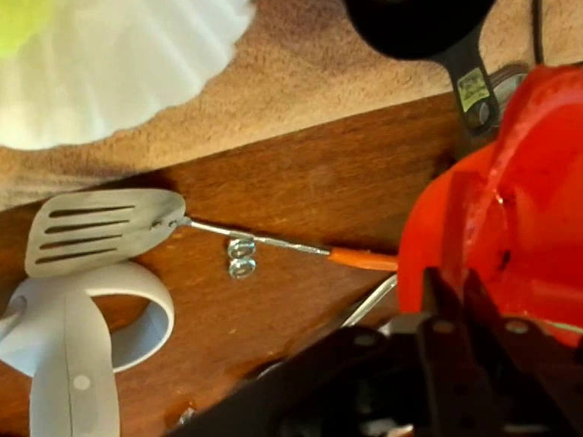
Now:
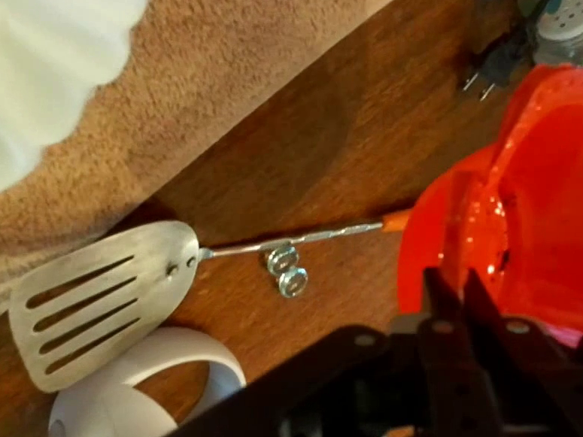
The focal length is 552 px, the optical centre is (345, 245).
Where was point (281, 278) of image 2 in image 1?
[234, 262]
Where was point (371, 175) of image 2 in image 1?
[337, 214]
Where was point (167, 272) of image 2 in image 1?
[152, 224]
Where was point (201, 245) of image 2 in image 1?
[186, 214]
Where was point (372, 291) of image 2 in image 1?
[301, 298]
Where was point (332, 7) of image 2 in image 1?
[357, 93]
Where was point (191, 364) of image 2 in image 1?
[138, 297]
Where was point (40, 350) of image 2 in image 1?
[40, 246]
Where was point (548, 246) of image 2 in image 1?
moved
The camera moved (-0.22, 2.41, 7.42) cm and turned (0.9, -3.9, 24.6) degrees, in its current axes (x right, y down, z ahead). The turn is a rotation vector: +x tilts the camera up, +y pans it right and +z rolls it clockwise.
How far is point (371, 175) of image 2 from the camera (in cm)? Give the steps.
Match in image 1: (337, 214)
Lens distortion: small
Without the rotation = (337, 214) rotated by (-0.9, 3.9, -24.6) degrees = (363, 221)
Parallax in y = 221 - 175 = 46 px
Pixels from centre = 221 - 245 = -24 px
Depth = (focal length * move down - pixels from centre * move ahead) / parallax = (552 * 2.41 - (-24) * 7.42) / 46 = (1330.32 - (-178.08)) / 46 = 1508.4 / 46 = 32.8 cm
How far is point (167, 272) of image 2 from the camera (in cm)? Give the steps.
Match in image 1: (152, 224)
Lens distortion: small
Without the rotation = (152, 224) rotated by (-0.9, 3.9, -24.6) degrees = (202, 305)
Parallax in x = 202 - 167 = 35 px
Pixels from centre = 202 - 345 = -143 px
Depth = (focal length * move right - pixels from centre * move ahead) / parallax = (552 * (-0.22) - (-143) * 7.42) / 35 = (-121.44 - (-1061.06)) / 35 = 939.62 / 35 = 26.8 cm
